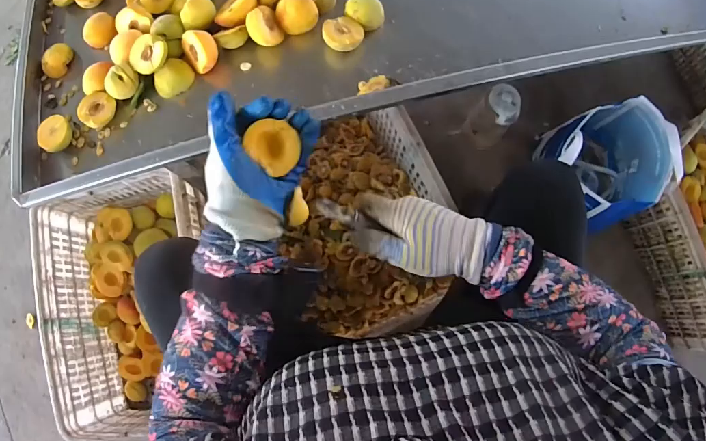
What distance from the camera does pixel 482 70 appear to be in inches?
21.06

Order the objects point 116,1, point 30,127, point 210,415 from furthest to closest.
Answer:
1. point 116,1
2. point 30,127
3. point 210,415

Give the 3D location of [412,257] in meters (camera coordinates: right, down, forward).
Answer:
(0.057, 0.036, 0.403)

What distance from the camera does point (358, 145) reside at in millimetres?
949

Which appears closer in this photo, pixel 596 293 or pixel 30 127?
pixel 596 293

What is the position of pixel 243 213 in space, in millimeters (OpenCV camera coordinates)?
(-95, -6, 360)

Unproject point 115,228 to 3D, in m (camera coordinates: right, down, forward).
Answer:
(-0.520, 0.024, 0.827)

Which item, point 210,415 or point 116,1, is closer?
point 210,415

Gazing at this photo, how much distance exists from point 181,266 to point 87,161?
309 millimetres

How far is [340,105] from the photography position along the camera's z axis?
1.720 feet

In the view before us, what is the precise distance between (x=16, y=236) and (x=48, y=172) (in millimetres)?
705

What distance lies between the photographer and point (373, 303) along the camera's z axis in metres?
0.77

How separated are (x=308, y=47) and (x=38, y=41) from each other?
0.55 meters

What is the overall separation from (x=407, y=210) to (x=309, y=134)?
0.402ft

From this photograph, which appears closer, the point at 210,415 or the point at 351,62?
the point at 210,415

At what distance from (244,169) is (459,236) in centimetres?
21.4

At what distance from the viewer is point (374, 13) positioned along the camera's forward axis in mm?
581

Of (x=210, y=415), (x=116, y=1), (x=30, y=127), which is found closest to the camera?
(x=210, y=415)

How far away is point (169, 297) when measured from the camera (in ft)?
1.40

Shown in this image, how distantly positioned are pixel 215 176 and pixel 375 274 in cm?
45.6

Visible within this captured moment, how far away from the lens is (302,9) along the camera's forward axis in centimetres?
56.0

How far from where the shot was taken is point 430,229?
403mm

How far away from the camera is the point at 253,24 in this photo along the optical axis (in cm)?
55.2
